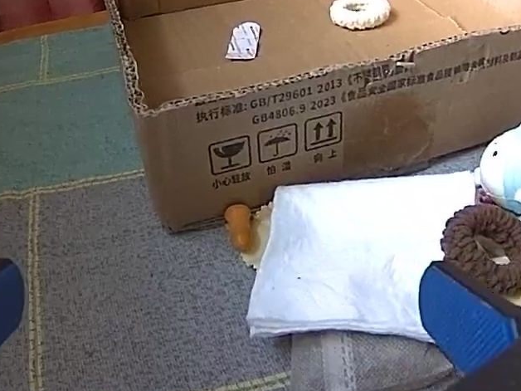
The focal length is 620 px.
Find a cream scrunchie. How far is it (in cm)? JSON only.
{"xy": [363, 9], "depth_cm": 46.3}
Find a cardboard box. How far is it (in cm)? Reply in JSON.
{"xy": [465, 58], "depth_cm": 30.3}
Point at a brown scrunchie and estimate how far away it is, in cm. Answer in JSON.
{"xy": [493, 222], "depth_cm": 24.8}
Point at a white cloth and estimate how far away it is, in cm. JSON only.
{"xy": [350, 249], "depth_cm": 26.1}
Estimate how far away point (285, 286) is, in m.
0.249
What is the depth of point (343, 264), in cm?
25.3
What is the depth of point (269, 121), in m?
0.288
